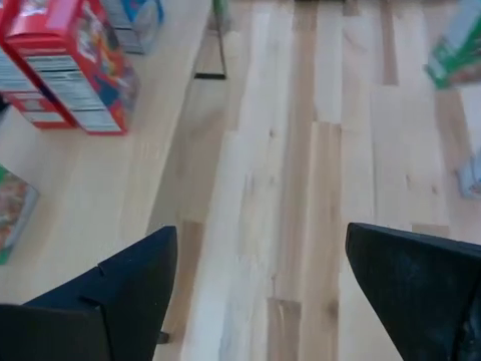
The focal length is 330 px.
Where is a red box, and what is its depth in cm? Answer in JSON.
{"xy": [61, 36], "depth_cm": 22.4}
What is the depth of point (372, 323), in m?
0.366
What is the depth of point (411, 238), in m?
0.081
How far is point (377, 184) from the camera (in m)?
0.439
